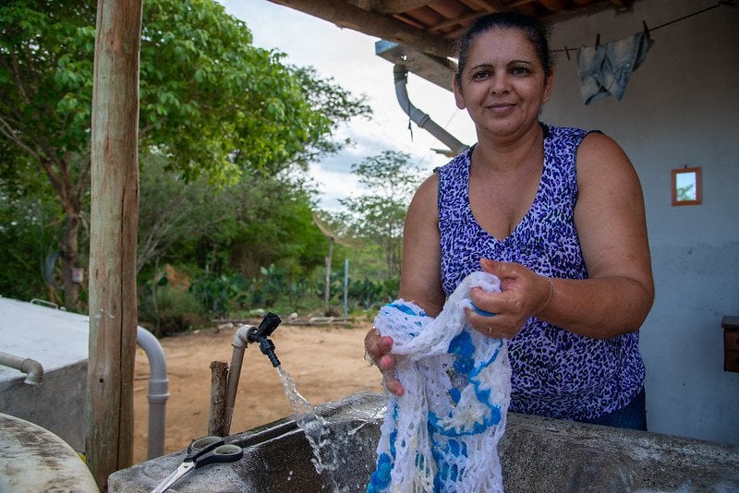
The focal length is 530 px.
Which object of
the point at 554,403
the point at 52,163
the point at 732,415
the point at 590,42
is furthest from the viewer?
the point at 52,163

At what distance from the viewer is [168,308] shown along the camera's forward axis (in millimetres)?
9859

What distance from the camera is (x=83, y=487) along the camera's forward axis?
1.16 meters

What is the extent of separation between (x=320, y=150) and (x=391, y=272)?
5308mm

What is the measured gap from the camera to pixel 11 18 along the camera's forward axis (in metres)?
5.75

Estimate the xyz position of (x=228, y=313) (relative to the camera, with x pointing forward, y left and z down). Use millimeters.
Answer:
(11156, 2959, 1407)

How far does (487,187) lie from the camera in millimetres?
1606

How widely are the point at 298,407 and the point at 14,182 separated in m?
9.31

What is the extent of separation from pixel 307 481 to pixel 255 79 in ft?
20.8

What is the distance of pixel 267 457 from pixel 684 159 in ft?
11.0

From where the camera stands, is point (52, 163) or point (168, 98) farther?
point (52, 163)

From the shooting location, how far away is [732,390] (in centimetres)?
330

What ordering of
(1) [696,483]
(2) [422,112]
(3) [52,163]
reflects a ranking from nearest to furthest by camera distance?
(1) [696,483], (2) [422,112], (3) [52,163]

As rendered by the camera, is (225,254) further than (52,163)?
Yes

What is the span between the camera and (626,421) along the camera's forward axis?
1.58 meters

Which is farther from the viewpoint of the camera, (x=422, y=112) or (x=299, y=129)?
(x=299, y=129)

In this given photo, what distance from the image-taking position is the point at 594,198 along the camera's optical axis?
1.37 meters

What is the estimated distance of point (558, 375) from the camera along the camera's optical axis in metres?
1.44

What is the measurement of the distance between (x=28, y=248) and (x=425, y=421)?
10717mm

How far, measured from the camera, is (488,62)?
146 cm

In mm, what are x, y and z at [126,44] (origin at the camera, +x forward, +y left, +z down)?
(2184, 1001, -830)

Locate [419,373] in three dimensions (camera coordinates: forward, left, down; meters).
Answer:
(1.29, -0.12, 0.31)

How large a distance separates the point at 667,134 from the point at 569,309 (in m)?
3.09
